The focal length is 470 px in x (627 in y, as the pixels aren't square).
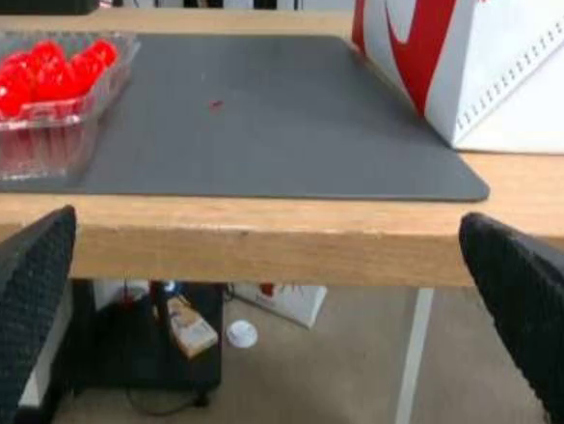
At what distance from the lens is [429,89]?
1.055 feet

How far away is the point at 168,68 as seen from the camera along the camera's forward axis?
17.10 inches

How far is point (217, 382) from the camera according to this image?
1.181 m

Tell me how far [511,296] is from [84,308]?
4.457 ft

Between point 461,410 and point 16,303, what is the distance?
1359 mm

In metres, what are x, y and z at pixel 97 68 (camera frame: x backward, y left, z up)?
(-0.295, 0.122, 0.071)

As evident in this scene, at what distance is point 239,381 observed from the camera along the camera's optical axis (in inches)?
50.27

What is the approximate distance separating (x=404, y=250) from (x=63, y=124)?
0.163 m

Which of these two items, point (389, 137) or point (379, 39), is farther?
point (379, 39)

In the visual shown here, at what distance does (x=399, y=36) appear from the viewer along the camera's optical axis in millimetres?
371

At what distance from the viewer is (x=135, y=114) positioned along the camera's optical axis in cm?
32.0

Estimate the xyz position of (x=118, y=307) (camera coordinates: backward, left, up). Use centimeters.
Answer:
(-135.5, 49.2, -21.5)

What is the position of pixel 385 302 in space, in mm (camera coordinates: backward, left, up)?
(-1615, -339, -227)

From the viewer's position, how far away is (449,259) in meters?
0.212

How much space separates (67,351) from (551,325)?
1291mm

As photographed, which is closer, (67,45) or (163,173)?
(163,173)

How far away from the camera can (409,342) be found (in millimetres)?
997

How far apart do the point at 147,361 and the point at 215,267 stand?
3.566 feet

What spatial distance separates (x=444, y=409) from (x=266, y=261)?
1216mm

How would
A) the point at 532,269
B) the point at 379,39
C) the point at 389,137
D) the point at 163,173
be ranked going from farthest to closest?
1. the point at 379,39
2. the point at 389,137
3. the point at 163,173
4. the point at 532,269

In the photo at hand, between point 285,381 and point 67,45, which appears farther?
point 285,381

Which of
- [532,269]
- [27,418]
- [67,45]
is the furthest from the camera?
[27,418]

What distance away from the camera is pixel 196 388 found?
1.170 metres
